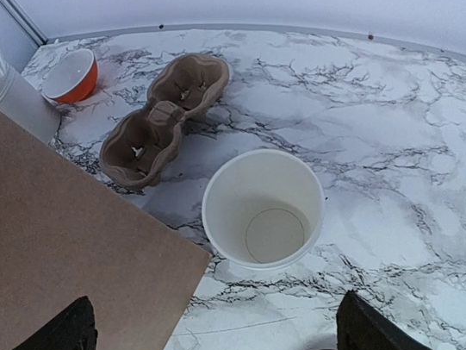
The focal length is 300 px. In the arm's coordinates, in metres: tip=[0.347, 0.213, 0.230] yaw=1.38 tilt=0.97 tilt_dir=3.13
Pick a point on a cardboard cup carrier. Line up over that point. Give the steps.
Cardboard cup carrier: at (164, 117)
Going straight down, the gripper lands at: (269, 311)
Error right in the picture ≈ -0.107 m
Error up in the picture ≈ 0.232 m
Picture right, in the arm's axes = (cos(yaw), sin(yaw)) = (cos(1.38), sin(1.38)) = (0.190, 0.982)
Picture up, in the arm's axes = (-sin(yaw), cos(yaw)) = (-0.982, 0.190)
Move = error right · picture right + error up · picture up = -0.107 · (0.190, 0.982) + 0.232 · (-0.982, 0.190) = (-0.248, -0.061) m
Goal = tip + move = (0.347, 0.213) + (-0.248, -0.061) = (0.099, 0.152) m
Distance to move = √((-0.248)² + (-0.061)²) = 0.255 m
Lined up to begin with (within 0.02 m)? 0.255 ≥ 0.02, so no
